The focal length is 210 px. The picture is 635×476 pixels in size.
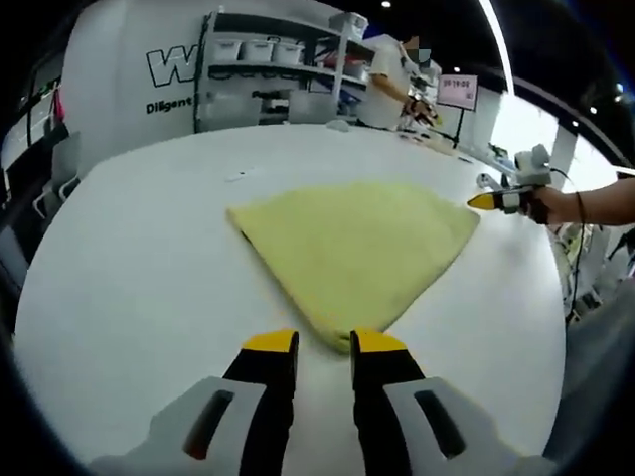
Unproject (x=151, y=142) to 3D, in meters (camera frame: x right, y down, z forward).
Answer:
(-1.787, -1.015, 1.600)

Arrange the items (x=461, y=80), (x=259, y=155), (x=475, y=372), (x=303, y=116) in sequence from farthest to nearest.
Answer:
1. (x=303, y=116)
2. (x=461, y=80)
3. (x=259, y=155)
4. (x=475, y=372)

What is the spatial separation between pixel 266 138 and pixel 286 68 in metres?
1.843

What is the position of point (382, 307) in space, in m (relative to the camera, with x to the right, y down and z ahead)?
(0.052, 0.056, 0.160)

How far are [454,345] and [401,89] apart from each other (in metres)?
1.524

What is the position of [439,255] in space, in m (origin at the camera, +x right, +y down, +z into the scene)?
(0.144, 0.020, 0.224)

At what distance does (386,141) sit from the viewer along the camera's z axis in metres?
0.865

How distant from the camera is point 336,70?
1891mm

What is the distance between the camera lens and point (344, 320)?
145 mm

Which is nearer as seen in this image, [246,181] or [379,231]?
[379,231]

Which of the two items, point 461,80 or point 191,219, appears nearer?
point 191,219

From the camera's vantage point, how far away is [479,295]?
0.581 ft

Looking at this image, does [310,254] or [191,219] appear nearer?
[310,254]

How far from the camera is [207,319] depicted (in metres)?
0.137

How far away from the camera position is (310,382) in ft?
0.366

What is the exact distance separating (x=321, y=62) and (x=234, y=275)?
2760 mm

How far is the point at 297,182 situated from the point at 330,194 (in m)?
0.072

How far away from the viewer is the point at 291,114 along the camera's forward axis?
1.864 metres

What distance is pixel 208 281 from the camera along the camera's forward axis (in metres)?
0.166

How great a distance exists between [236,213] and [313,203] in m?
0.099

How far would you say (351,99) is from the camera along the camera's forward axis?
9.685ft

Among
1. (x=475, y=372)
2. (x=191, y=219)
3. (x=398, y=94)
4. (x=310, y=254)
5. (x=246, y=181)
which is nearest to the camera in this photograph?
(x=475, y=372)

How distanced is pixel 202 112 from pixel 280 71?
1247mm
